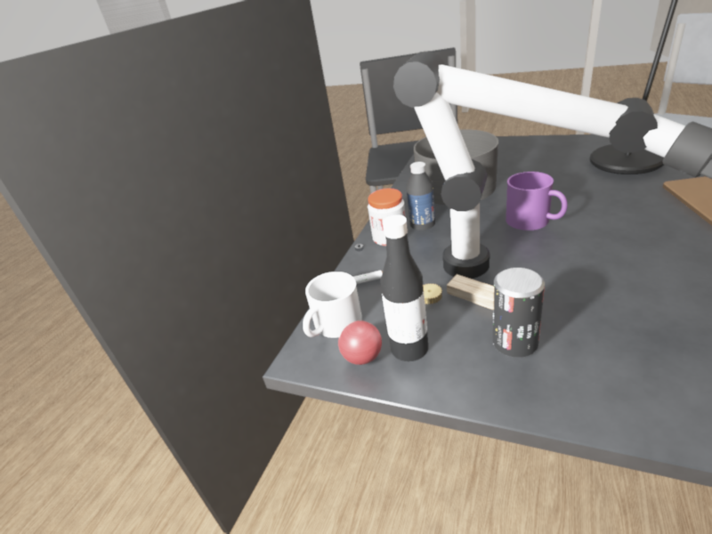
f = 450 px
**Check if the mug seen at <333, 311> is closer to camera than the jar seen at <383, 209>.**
Yes.

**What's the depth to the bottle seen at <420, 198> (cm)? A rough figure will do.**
96 cm.

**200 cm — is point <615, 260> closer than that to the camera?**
Yes.

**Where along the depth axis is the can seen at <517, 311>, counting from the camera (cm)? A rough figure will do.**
61 cm.

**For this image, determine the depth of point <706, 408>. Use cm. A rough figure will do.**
55 cm.

